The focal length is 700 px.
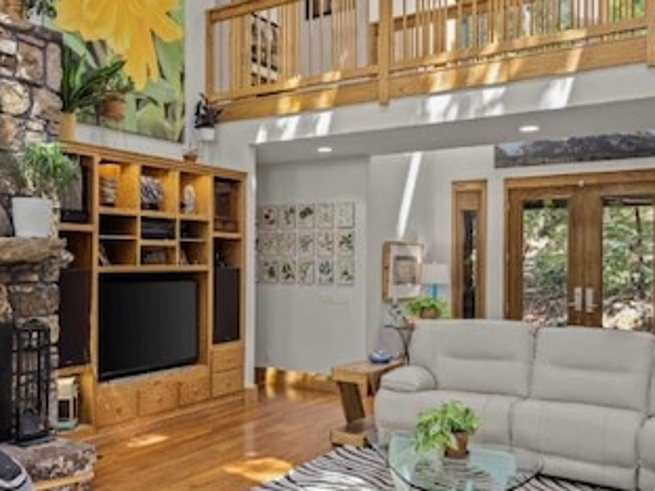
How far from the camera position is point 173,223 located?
19.9 ft

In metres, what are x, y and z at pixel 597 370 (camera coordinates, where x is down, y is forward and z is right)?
(0.83, 4.64, 1.77)

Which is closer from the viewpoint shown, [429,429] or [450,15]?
[429,429]

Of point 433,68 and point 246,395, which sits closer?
point 433,68

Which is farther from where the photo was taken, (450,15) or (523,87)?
(450,15)

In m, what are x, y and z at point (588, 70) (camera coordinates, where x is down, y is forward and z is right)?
(-1.19, 4.89, 1.77)

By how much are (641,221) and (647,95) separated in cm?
273

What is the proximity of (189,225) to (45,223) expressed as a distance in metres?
2.29

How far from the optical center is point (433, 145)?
6.53 meters

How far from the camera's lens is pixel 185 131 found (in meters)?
6.71

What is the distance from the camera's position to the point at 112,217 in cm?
568

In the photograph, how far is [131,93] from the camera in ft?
20.1

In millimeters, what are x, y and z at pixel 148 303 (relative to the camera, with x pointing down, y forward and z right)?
(491, 5821, -1523)

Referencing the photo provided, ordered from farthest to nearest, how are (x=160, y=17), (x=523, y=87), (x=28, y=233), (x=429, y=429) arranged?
(x=160, y=17) → (x=523, y=87) → (x=28, y=233) → (x=429, y=429)

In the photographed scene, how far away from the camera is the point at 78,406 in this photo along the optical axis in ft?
17.1

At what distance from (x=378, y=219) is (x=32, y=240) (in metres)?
4.01

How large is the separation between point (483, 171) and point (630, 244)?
170cm

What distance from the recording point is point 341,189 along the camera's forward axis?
293 inches

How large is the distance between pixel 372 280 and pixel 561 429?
324cm

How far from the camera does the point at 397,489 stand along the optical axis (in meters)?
4.05

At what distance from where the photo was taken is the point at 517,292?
7.63 meters

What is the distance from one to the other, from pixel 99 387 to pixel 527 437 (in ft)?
10.3

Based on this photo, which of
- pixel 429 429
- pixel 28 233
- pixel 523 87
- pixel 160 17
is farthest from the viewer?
pixel 160 17
